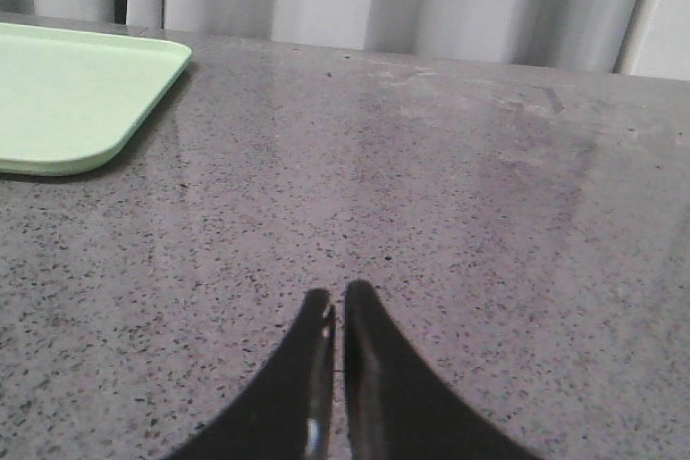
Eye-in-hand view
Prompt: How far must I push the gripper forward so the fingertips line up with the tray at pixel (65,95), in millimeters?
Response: 305 millimeters

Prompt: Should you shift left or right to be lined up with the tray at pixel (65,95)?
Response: left

